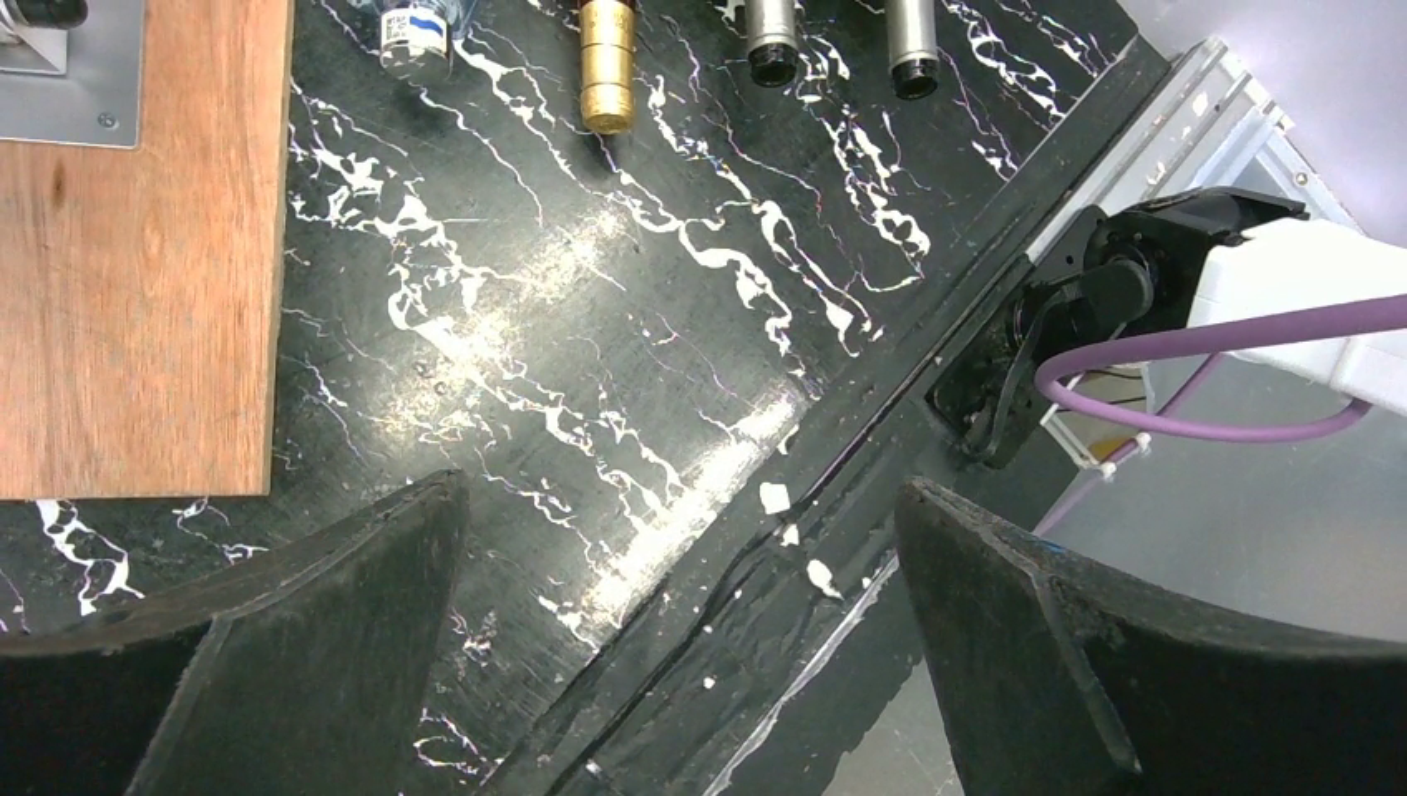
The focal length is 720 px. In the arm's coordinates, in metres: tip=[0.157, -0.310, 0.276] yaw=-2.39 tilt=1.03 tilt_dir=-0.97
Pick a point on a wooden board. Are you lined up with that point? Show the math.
Wooden board: at (138, 231)
Going straight down, the gripper lands at: (565, 497)
Gap right in the picture ≈ -0.213 m
Gap up in the picture ≈ 0.127 m
Picture right, in the arm's axes = (cos(yaw), sin(yaw)) = (cos(-2.39), sin(-2.39)) = (-0.731, -0.683)
Picture up, in the arm's axes = (-sin(yaw), cos(yaw)) = (0.683, -0.731)
Move = gap right × picture right + gap up × picture up = -0.213 × (-0.731, -0.683) + 0.127 × (0.683, -0.731) = (0.242, 0.053) m
New position = tip + move = (0.157, -0.310) + (0.242, 0.053) = (0.399, -0.257) m
Distance to move = √(0.242² + 0.053²) = 0.248 m
Lined up (within 0.02 m)? 0.248 ≥ 0.02, so no
